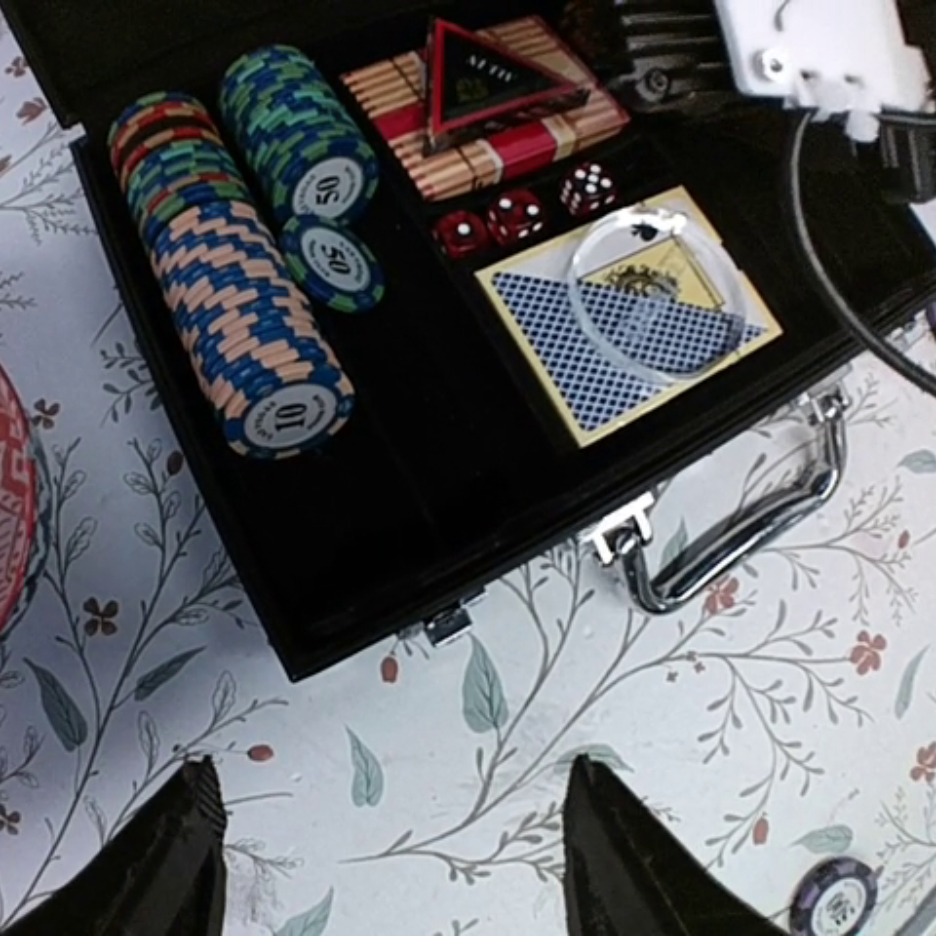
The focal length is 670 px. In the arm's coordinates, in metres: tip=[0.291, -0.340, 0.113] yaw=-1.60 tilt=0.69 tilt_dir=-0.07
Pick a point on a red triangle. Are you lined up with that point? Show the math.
Red triangle: at (511, 86)
Going straight down, the gripper lands at: (384, 707)
Gap right in the image ≈ 0.044 m
Gap up in the image ≈ 0.206 m
Image right, in the arm's axes = (cos(yaw), sin(yaw)) = (cos(-1.60), sin(-1.60)) = (-0.029, -1.000)
Image up, in the arm's axes = (-sin(yaw), cos(yaw)) = (1.000, -0.029)
Move = gap right × image right + gap up × image up = 0.044 × (-0.029, -1.000) + 0.206 × (1.000, -0.029) = (0.205, -0.050) m
Target = tip + move = (0.291, -0.340) + (0.205, -0.050) = (0.496, -0.390) m
Distance to move = √(0.205² + (-0.050)²) = 0.211 m
Lined up (within 0.02 m)? 0.211 ≥ 0.02, so no
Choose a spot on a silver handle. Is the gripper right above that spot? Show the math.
Silver handle: at (621, 537)
Going straight down, the gripper lands at: (384, 707)
Gap right in the image ≈ 0.068 m
Gap up in the image ≈ 0.050 m
Image right, in the arm's axes = (cos(yaw), sin(yaw)) = (cos(-1.60), sin(-1.60)) = (-0.029, -1.000)
Image up, in the arm's axes = (-sin(yaw), cos(yaw)) = (1.000, -0.029)
Move = gap right × image right + gap up × image up = 0.068 × (-0.029, -1.000) + 0.050 × (1.000, -0.029) = (0.048, -0.069) m
Target = tip + move = (0.291, -0.340) + (0.048, -0.069) = (0.339, -0.409) m
Distance to move = √(0.048² + (-0.069)²) = 0.084 m
Lined up (within 0.02 m)? 0.084 ≥ 0.02, so no
